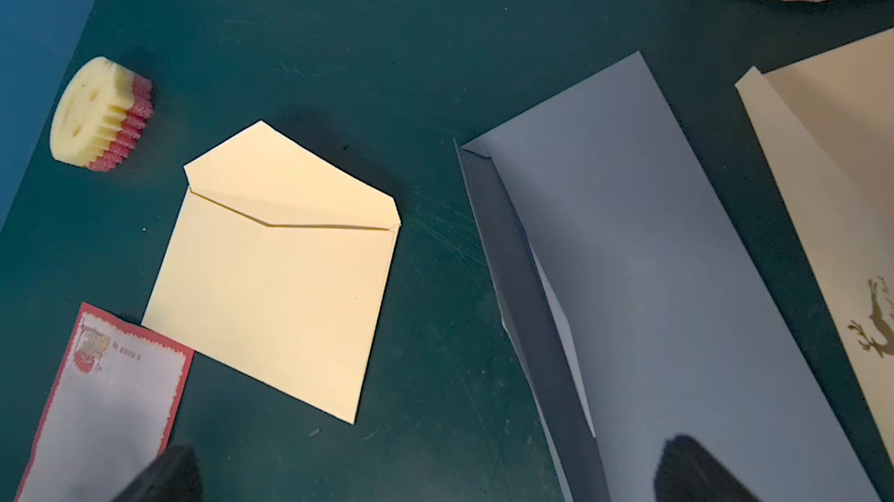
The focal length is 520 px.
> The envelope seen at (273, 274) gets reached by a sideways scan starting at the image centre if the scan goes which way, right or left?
left
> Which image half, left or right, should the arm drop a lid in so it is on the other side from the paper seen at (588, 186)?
left
